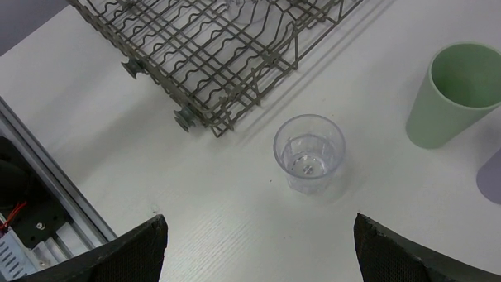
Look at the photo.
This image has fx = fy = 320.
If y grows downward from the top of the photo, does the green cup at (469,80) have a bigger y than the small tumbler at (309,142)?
no

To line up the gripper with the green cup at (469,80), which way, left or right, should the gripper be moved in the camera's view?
right

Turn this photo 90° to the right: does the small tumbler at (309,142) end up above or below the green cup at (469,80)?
above

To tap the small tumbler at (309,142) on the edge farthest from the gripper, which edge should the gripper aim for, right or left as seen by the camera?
right

